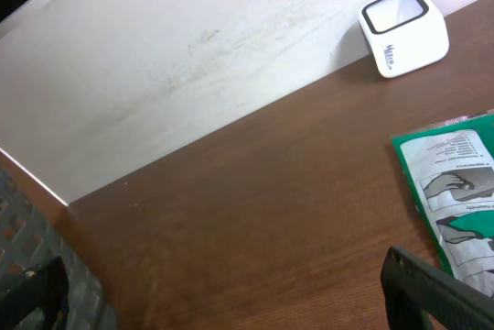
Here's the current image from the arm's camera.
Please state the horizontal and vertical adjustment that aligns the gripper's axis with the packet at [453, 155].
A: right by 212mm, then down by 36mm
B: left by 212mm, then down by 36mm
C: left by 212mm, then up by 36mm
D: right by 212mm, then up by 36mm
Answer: A
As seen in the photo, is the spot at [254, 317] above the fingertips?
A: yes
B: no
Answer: B
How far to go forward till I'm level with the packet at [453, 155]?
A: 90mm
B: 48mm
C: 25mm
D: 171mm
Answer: D
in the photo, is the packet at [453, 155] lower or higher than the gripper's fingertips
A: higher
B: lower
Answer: A
